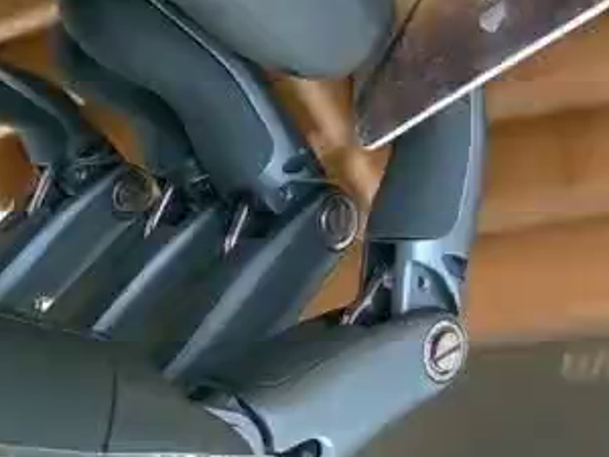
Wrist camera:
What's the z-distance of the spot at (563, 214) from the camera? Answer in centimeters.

21.2 centimeters

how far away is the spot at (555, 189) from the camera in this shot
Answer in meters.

0.207 meters

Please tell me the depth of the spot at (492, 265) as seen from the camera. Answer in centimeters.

23.2 centimeters

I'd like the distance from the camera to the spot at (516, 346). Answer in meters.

0.339 meters

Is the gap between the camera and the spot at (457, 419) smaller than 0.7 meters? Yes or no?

yes

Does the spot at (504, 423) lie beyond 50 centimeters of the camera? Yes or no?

no

